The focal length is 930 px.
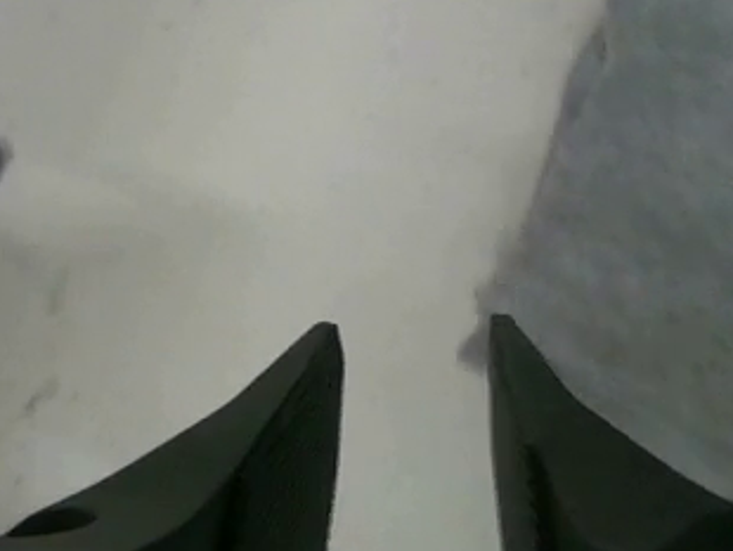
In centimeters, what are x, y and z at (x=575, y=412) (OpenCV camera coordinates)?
(2.3, 1.5, 10.2)

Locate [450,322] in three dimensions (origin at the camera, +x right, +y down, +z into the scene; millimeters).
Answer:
(25, 13, 269)

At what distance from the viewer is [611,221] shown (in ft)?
0.776

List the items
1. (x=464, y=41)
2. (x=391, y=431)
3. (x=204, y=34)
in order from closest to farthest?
(x=464, y=41)
(x=391, y=431)
(x=204, y=34)

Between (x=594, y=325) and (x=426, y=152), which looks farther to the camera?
(x=426, y=152)

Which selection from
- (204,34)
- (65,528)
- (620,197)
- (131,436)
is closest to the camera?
(65,528)

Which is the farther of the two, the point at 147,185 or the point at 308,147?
the point at 147,185

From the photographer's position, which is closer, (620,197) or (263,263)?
(620,197)

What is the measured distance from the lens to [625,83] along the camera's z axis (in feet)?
0.755

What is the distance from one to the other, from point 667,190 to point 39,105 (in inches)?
9.70

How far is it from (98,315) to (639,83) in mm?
220

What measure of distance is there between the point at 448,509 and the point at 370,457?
30 mm

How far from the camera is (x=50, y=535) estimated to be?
7.2 cm

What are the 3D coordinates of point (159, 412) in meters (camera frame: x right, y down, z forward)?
(-0.073, 0.048, 0.342)

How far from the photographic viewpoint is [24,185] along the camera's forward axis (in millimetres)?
373

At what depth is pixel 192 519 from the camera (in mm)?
77

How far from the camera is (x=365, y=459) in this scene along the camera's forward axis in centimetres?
29.2

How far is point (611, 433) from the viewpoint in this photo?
0.314ft

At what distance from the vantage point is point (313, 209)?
0.961ft

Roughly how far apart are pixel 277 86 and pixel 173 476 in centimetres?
22.1

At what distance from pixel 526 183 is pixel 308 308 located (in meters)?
0.085

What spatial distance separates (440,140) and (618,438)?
0.178m

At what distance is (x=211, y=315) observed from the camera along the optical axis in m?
0.322
